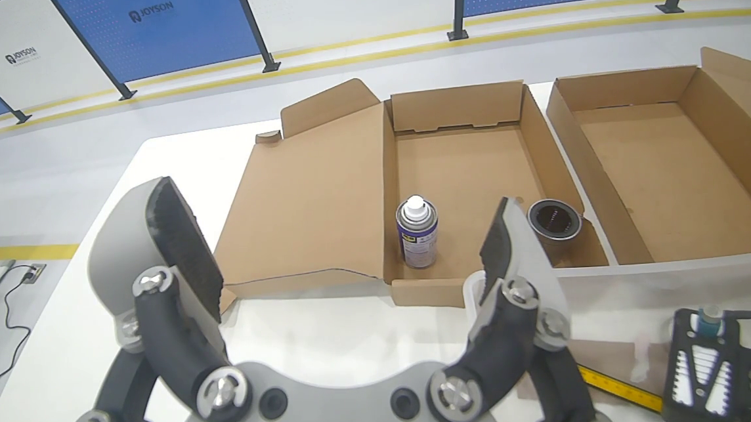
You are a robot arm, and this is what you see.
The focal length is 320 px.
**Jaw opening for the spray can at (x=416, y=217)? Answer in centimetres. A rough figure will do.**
approx. 4 centimetres

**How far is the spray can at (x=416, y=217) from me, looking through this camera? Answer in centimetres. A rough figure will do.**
approx. 32 centimetres

